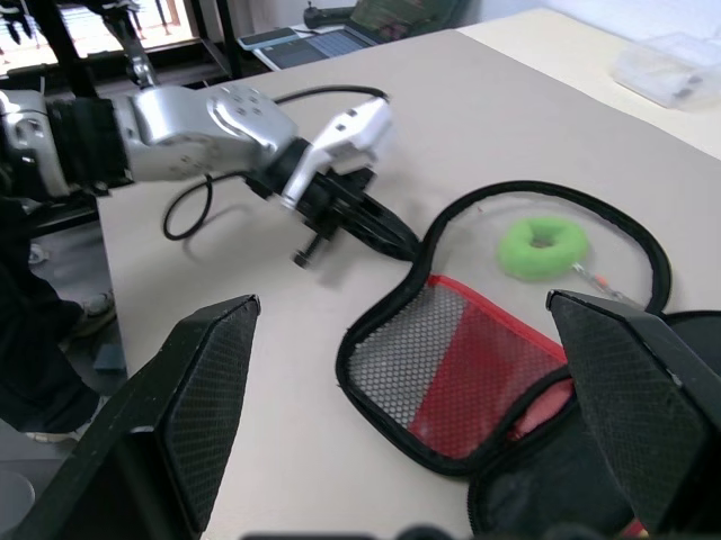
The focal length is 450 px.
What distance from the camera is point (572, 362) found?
0.10 meters

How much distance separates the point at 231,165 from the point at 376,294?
14.4cm

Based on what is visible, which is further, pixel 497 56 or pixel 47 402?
pixel 47 402

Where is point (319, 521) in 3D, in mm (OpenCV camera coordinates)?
(-19, 137, 240)

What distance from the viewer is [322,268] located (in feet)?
1.19

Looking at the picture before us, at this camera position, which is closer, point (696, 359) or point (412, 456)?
point (696, 359)

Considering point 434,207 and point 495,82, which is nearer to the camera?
point 434,207

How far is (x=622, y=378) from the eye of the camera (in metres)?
0.08

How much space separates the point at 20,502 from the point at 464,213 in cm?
42.3

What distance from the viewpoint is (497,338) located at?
303 mm

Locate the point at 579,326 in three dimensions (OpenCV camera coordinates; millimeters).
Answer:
(47, 12, 92)

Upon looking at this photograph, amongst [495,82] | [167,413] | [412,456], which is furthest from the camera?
[495,82]

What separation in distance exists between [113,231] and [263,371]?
0.21 m

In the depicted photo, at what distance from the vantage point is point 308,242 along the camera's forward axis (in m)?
0.38

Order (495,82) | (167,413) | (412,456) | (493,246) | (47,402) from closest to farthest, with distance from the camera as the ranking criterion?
1. (167,413)
2. (412,456)
3. (493,246)
4. (495,82)
5. (47,402)

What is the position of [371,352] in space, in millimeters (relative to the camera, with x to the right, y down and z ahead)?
(11, 56, 303)

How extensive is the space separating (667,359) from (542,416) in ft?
0.72

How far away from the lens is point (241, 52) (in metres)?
1.05

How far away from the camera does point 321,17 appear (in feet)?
3.72

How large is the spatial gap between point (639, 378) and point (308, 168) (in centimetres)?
27.6

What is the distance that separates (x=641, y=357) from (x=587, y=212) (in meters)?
0.36

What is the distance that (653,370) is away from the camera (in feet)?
0.22

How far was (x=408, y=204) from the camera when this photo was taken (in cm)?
40.8
